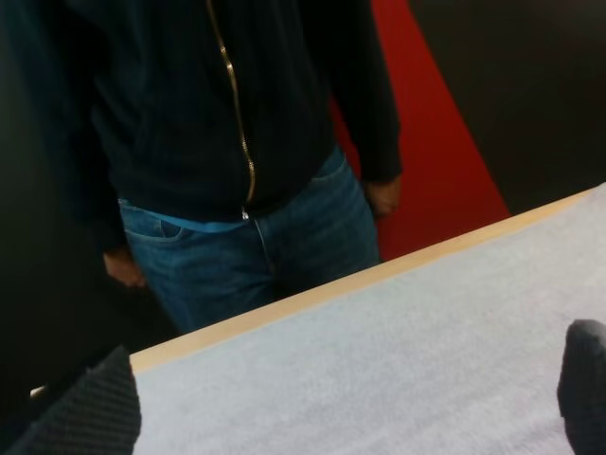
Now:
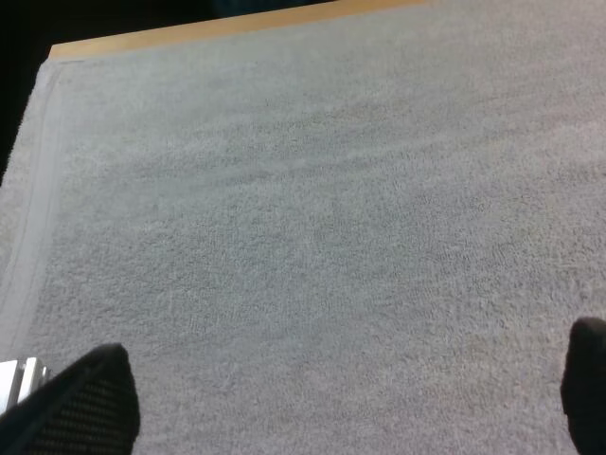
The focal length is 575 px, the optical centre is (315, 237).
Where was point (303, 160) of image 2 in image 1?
out of view
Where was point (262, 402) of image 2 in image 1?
out of view
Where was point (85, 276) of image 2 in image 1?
out of view
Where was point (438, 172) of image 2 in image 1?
out of view
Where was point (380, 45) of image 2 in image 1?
[326, 378]
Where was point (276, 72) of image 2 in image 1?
[242, 419]
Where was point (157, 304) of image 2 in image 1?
out of view
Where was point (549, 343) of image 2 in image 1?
out of view
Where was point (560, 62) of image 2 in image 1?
[474, 383]
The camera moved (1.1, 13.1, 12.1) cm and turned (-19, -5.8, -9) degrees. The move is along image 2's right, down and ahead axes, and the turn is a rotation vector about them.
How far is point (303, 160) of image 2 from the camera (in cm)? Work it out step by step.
Match in image 1: out of view, so can't triangulate
Depth by eye ≈ 46.3 cm
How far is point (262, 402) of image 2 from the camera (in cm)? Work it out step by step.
Match in image 1: out of view, so can't triangulate
Depth by eye ≈ 31.6 cm
